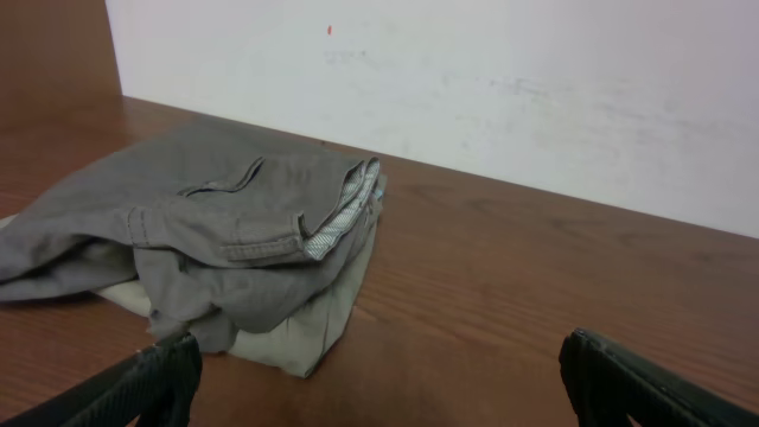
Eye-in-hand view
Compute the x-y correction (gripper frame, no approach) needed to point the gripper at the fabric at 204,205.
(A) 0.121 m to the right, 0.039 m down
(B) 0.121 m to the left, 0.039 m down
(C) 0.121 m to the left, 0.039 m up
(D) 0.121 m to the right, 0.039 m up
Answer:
B
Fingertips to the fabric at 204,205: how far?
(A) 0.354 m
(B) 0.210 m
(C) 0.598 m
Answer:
B
